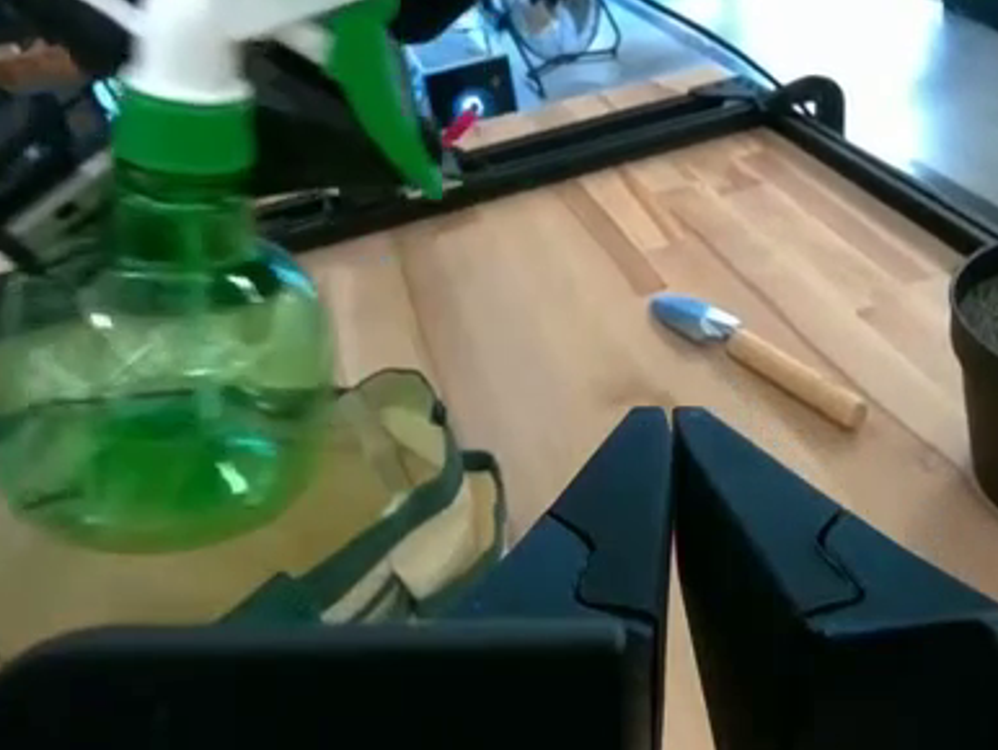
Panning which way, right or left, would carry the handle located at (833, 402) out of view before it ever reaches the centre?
Left
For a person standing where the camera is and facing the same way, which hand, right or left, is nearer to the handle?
Right
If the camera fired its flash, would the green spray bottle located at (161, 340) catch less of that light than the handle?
No
